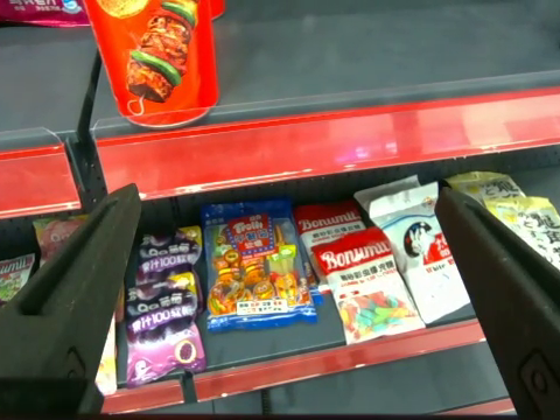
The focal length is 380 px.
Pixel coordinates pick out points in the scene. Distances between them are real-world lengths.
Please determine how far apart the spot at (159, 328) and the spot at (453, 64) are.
I get 497 millimeters.
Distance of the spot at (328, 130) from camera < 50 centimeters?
Yes.
